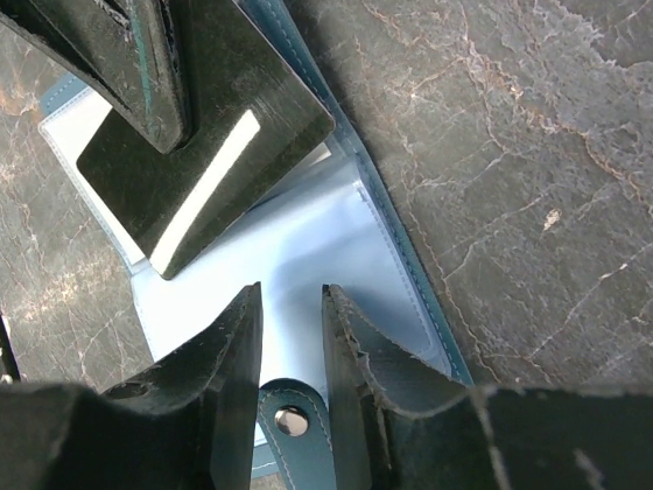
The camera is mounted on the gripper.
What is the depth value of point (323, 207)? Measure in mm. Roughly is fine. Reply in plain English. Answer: The camera is 152 mm from point (323, 207).
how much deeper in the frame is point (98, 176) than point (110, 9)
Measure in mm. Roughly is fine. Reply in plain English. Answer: Point (98, 176) is farther by 39 mm.
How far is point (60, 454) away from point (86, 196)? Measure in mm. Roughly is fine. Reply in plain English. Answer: 178 mm
